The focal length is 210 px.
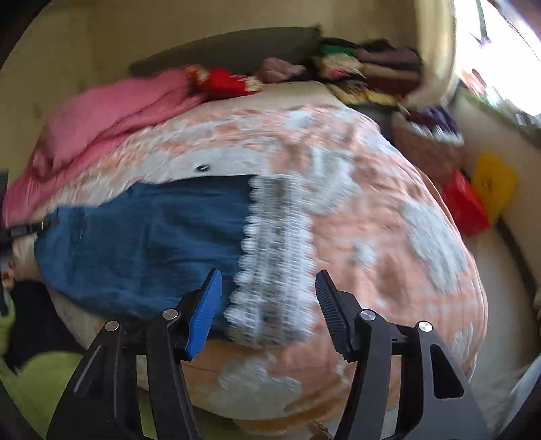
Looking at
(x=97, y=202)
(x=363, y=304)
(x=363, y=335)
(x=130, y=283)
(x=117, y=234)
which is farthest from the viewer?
(x=97, y=202)

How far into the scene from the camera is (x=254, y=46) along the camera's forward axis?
1.44 metres

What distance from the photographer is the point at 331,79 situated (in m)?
1.29

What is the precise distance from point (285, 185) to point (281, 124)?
0.35 m

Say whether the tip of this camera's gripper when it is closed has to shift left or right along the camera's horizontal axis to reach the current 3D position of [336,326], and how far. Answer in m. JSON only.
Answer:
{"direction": "right", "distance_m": 0.028}

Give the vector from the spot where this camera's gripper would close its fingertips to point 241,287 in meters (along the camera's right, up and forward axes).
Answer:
(-0.024, -0.021, 0.049)

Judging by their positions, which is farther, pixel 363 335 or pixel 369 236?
pixel 369 236

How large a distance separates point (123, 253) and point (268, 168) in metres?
0.26

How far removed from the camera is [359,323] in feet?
0.22

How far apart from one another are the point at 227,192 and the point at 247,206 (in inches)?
1.51

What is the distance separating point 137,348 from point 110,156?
716 mm

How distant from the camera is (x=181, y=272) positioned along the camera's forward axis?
0.637 ft

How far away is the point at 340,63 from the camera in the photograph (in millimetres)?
1186

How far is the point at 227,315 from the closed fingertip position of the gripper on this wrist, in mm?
59

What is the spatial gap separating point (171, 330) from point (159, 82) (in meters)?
1.16

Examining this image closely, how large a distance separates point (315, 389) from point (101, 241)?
32.5cm

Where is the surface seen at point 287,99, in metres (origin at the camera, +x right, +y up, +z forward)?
(0.087, 0.553, 0.813)

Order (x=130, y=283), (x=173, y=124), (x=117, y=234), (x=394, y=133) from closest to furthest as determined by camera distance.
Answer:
(x=130, y=283) < (x=117, y=234) < (x=173, y=124) < (x=394, y=133)

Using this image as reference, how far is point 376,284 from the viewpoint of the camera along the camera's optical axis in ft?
0.58

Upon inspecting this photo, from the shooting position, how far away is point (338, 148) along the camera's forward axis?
0.36m

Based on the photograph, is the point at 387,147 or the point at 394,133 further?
the point at 394,133

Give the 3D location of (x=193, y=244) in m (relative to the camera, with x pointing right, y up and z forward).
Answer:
(-0.080, -0.024, 0.215)

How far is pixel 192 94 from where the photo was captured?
40.38 inches

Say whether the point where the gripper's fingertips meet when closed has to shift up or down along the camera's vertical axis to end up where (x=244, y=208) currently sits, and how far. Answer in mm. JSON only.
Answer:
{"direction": "up", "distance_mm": 54}

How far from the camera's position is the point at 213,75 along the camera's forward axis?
97.1 cm

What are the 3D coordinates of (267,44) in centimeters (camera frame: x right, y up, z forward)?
(-0.1, 167.5, 141.7)

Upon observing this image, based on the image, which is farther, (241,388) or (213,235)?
(213,235)
